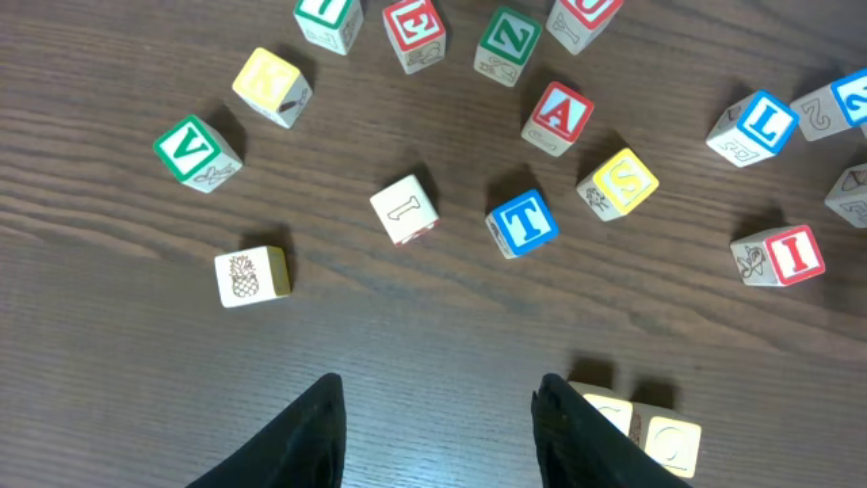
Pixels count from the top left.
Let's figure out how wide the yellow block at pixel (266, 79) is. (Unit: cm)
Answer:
about 3 centimetres
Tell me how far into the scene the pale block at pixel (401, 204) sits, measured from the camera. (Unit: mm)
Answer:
about 252 millimetres
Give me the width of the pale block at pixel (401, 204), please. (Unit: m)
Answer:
about 0.03 metres
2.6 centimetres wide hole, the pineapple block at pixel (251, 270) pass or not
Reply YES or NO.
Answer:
NO
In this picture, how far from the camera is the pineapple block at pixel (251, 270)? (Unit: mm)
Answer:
about 247 millimetres
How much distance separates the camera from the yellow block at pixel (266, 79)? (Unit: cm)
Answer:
about 26 centimetres
